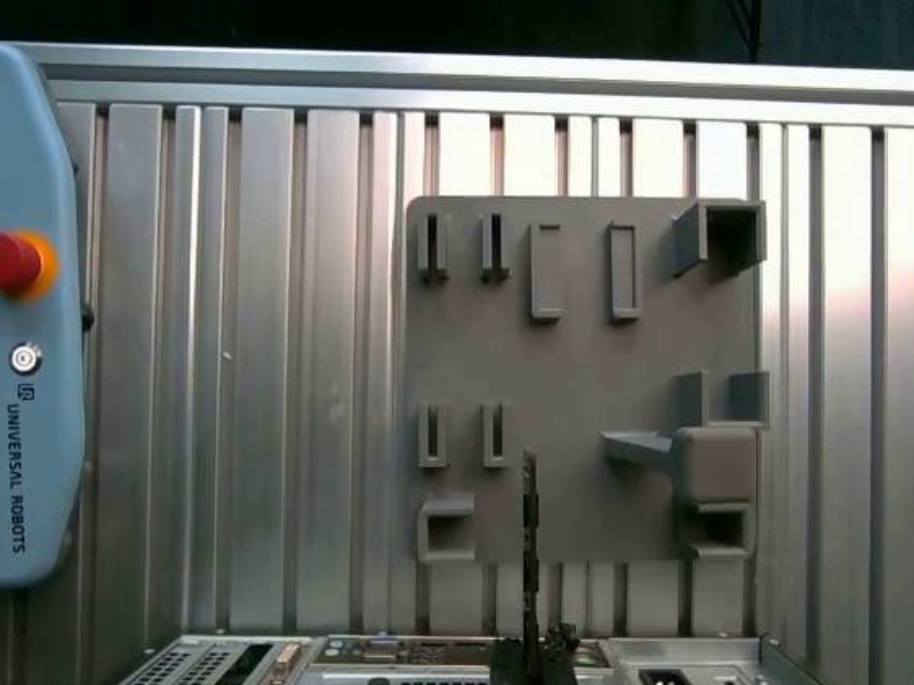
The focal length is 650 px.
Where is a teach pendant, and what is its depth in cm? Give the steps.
Pixel: (18, 326)
Endpoints: (26, 57), (26, 584)
Size in the image = 584 - 57 = 527 px
True size ≈ 28.2 cm
Depth = focal length * true size / size in the image = 650 * 28.2 / 527 = 34.8 cm
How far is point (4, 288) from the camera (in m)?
0.323
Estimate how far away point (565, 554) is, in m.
0.380
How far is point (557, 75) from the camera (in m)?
0.388
